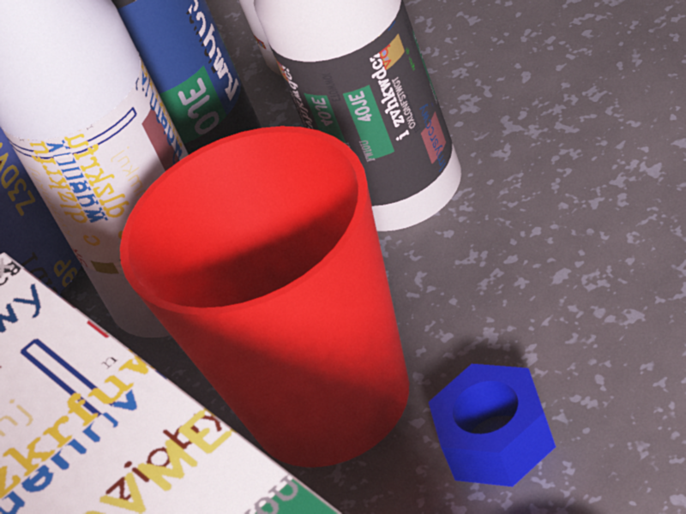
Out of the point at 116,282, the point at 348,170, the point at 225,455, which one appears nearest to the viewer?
the point at 225,455

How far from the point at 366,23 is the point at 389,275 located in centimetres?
11.0

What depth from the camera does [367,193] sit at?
1.988 ft

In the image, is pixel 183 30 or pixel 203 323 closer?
pixel 203 323

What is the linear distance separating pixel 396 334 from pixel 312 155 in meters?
0.07

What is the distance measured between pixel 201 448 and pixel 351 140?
0.26 metres

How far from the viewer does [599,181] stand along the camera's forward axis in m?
0.72

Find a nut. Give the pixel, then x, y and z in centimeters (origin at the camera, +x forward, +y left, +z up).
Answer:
[501, 445], at (61.8, -5.5, -6.6)

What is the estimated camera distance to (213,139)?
763mm

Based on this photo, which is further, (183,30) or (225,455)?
(183,30)

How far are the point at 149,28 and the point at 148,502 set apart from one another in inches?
11.90

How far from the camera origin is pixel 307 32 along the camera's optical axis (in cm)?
66.9

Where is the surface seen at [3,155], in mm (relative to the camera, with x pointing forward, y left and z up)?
(723, 139, 42)

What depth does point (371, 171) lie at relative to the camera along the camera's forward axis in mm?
718

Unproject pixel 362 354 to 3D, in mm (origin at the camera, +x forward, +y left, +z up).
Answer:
(626, -7, -35)

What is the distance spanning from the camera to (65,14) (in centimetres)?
63.9

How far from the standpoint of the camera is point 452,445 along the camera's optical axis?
625mm

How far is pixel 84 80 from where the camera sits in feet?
2.13
